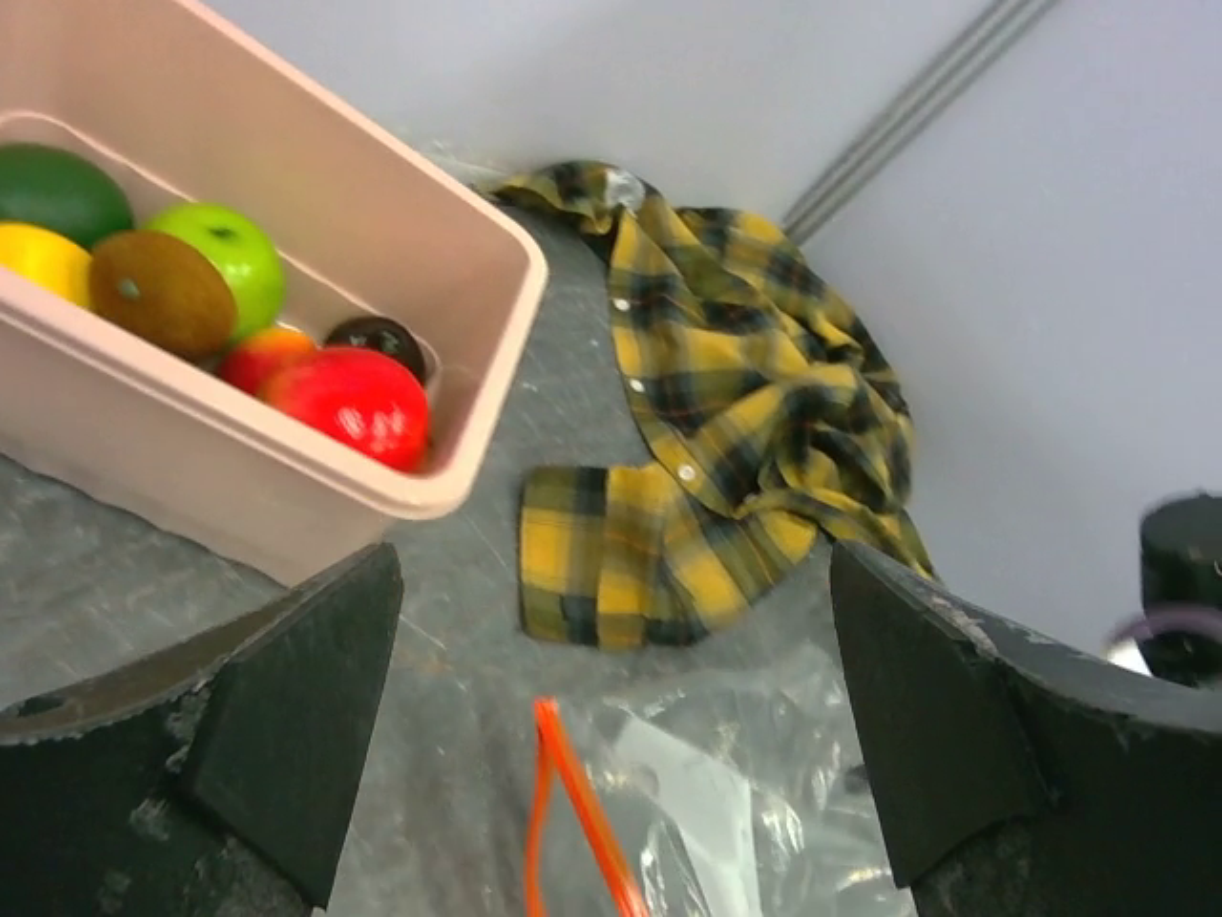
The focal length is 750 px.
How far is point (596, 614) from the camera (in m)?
0.496
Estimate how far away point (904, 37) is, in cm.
77.9
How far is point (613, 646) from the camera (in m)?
0.495
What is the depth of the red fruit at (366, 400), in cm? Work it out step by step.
True span ≈ 6.2 cm
Edges: (293, 363), (426, 431)
Span in pixels = √((426 − 293)² + (431 − 363)²) = 149 px
Distance = focal length × true span ÷ span in pixels = 750 × 6.2 ÷ 149 = 31.2 cm
